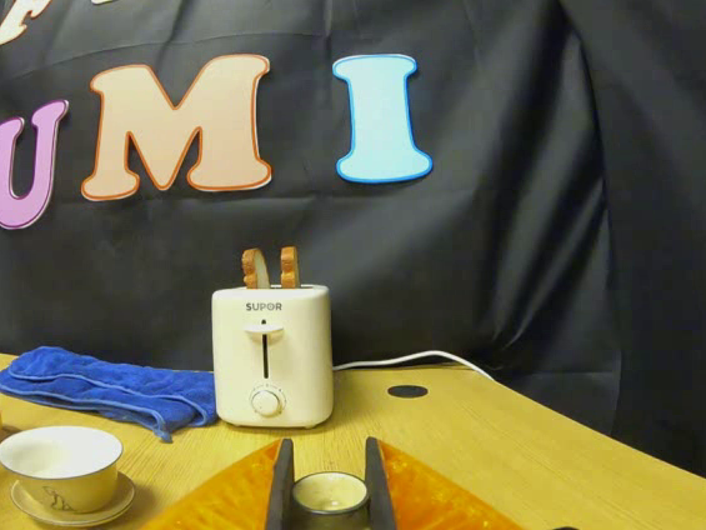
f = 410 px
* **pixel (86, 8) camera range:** 0.720 m.
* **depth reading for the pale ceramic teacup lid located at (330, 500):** 0.110 m.
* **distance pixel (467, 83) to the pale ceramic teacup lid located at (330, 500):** 0.880 m.
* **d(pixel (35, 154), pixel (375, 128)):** 0.808 m.
